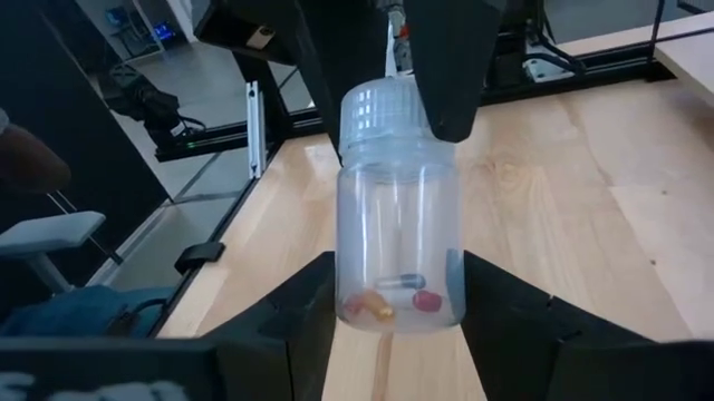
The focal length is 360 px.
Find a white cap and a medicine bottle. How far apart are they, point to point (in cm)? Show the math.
White cap: at (383, 107), depth ≈ 9.0 cm
Medicine bottle: at (399, 295), depth ≈ 8.2 cm
Difference across the image ≈ 4.5 cm
Depth difference = 9.0 − 8.2 = 0.8 cm
Total distance = √(difference across the image² + depth difference²) = √(4.5² + 0.8²) = 4.6 cm
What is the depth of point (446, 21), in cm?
8.2
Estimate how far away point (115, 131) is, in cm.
202.7
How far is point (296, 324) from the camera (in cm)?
6.3
